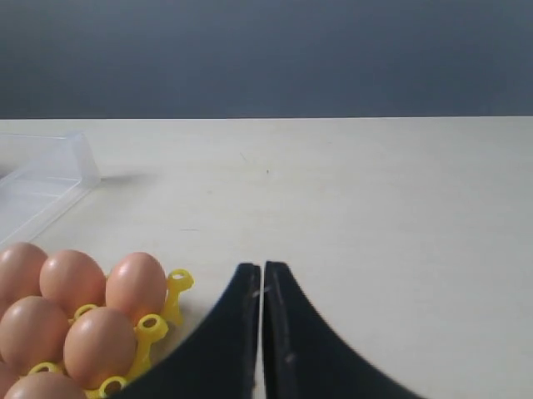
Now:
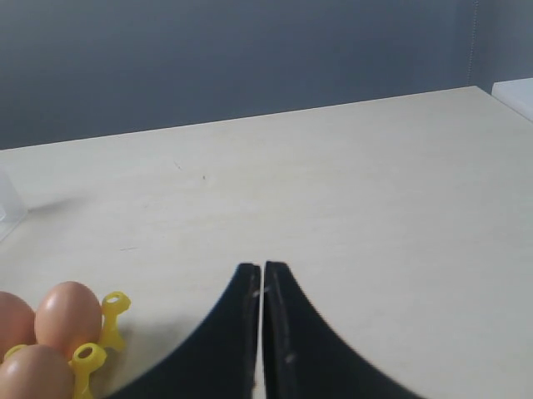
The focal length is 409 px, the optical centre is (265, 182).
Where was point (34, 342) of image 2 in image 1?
[104, 304]
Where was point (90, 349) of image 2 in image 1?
[154, 320]
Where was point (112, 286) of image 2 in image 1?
[176, 263]
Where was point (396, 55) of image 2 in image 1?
[480, 73]
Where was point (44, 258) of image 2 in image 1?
[113, 226]
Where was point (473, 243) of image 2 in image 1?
out of view
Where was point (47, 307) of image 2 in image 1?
[119, 273]
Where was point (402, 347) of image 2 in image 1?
[464, 378]
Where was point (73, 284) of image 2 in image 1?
[145, 256]
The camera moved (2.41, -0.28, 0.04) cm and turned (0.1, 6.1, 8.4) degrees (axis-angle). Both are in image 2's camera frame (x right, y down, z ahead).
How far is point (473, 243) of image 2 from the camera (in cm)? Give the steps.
Match in image 1: out of view, so can't triangulate
Depth ~ 35.9 cm
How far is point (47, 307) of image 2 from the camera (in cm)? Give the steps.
Match in image 1: (119, 273)
Lens distortion: small
Without the rotation = (119, 273) rotated by (-0.1, -6.1, -8.4) degrees = (84, 302)
Parallax in x = 84 - 47 = 37 px
Pixels from centre = 84 - 265 = -181 px
Depth = (focal length * move right - pixels from centre * move ahead) / parallax = (409 * 2.41 - (-181) * 0.04) / 37 = (985.69 - (-7.24)) / 37 = 992.93 / 37 = 26.8 cm
